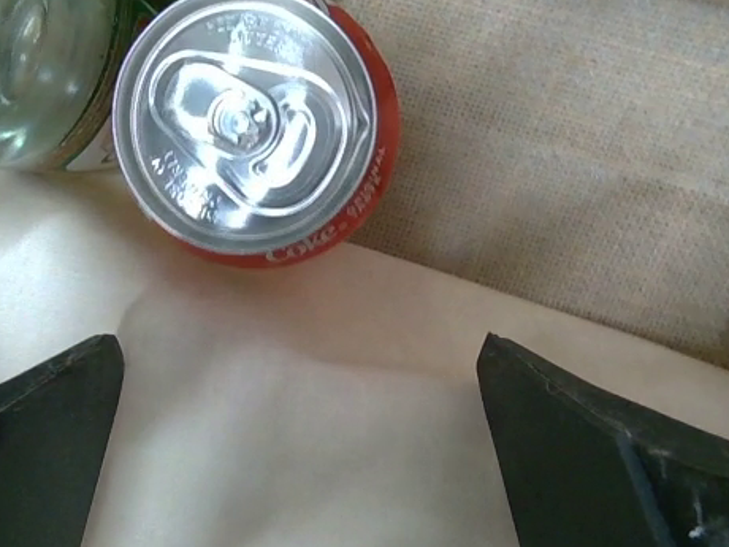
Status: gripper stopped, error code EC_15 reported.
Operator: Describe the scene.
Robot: A drink can with a silver top stands near the upper left, beside a clear greenish glass container that is partly out of view. Below is a smooth cream surface, with coarse woven tan fabric at the upper right. Two dark gripper fingers reach in from the lower corners.
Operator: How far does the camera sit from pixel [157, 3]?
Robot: About 14.7 cm
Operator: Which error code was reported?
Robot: Error code EC_15
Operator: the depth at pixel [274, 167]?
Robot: About 12.3 cm
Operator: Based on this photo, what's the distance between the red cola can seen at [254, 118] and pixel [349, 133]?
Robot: About 1.9 cm
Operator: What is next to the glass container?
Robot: A red Coke can is next to the glass container.
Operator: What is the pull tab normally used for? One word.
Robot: Opening
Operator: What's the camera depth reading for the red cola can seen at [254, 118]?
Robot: About 12.1 cm
